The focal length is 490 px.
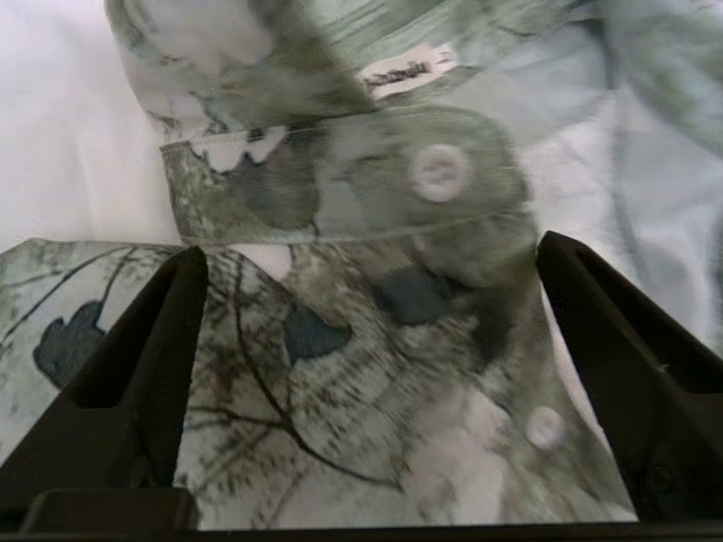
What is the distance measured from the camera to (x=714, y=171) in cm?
20.4

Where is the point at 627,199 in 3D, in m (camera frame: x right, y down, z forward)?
(0.106, -0.028, 0.201)

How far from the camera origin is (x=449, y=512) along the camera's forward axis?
14.6 centimetres

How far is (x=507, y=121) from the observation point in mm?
199

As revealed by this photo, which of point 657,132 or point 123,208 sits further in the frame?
point 657,132

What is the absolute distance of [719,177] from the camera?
20.4 cm

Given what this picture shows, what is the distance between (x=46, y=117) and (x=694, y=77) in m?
0.241

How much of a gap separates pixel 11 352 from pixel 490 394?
0.473 feet

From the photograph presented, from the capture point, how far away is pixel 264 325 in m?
0.151

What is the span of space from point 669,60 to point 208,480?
0.732ft

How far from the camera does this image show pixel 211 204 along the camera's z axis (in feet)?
0.503

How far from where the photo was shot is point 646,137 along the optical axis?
20.3 cm

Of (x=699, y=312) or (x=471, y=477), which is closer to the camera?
(x=471, y=477)

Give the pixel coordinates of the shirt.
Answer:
(329, 339)

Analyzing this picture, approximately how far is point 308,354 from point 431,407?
1.66 inches

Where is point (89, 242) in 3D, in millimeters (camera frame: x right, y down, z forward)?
(-87, -9, 149)

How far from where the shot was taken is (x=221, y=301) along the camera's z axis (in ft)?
0.495
